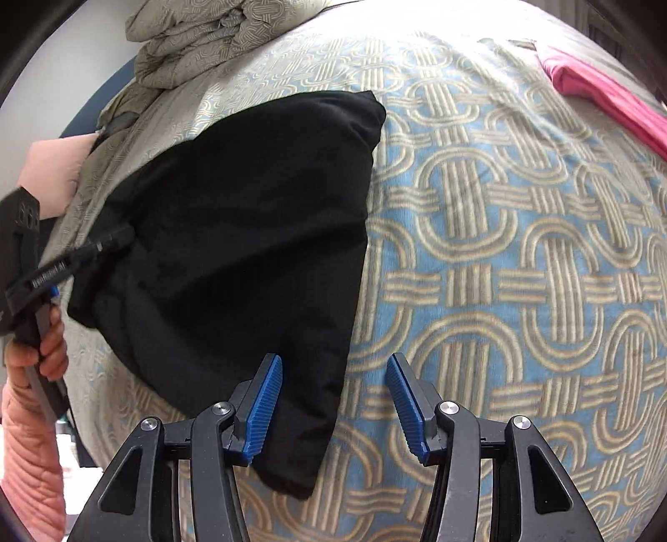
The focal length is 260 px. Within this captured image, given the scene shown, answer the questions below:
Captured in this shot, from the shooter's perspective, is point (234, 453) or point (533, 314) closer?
point (234, 453)

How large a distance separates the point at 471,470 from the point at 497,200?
166mm

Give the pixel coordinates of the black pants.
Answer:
[234,233]

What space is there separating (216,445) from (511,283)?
0.540 ft

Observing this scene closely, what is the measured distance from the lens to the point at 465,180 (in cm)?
15.6

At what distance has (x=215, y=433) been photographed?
0.205ft

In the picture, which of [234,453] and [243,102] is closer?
[234,453]

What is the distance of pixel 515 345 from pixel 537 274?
4.7 centimetres

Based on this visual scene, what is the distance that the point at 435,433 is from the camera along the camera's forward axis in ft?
0.224

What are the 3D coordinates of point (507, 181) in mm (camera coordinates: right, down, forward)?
(126, -83, 144)

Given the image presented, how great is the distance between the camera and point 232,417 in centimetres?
7.2

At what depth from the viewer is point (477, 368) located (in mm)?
125

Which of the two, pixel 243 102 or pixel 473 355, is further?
pixel 243 102

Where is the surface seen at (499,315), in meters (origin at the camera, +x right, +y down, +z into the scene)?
(0.096, 0.012, 0.129)

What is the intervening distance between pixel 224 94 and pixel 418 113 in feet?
1.208

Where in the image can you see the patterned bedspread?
(520, 259)

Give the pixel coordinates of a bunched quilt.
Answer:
(200, 37)

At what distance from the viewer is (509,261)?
5.24 inches

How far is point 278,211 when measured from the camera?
0.153m

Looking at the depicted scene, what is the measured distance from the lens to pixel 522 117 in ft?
0.481
